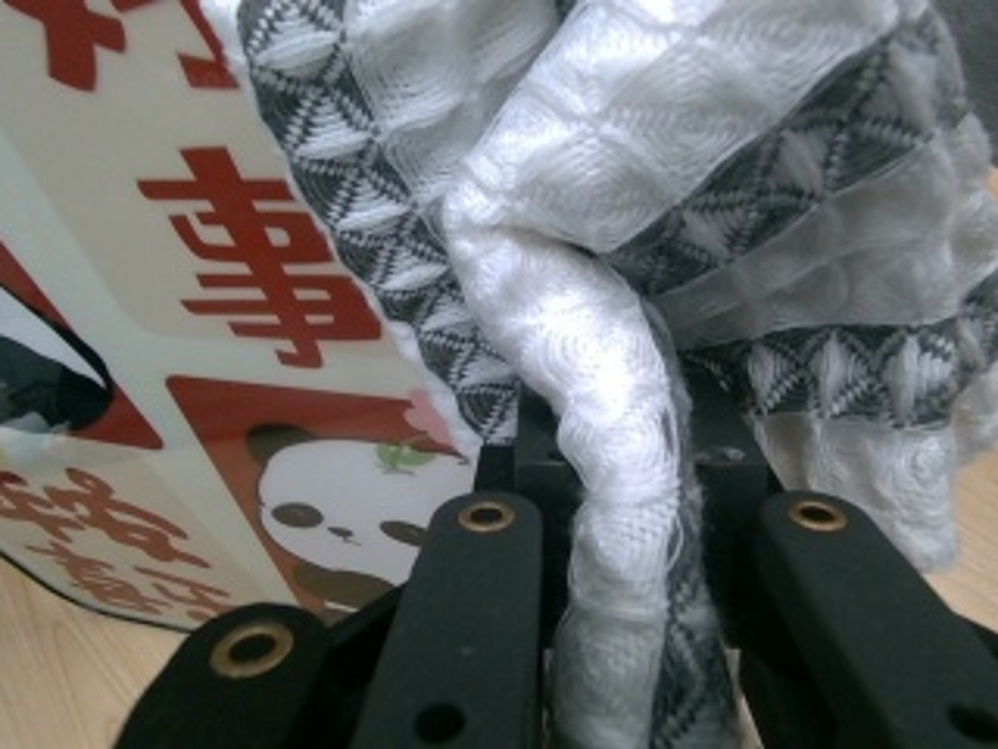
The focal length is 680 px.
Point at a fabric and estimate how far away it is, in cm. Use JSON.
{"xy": [625, 185], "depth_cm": 6.8}
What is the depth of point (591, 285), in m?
0.075
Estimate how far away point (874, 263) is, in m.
0.076
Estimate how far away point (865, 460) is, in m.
0.086
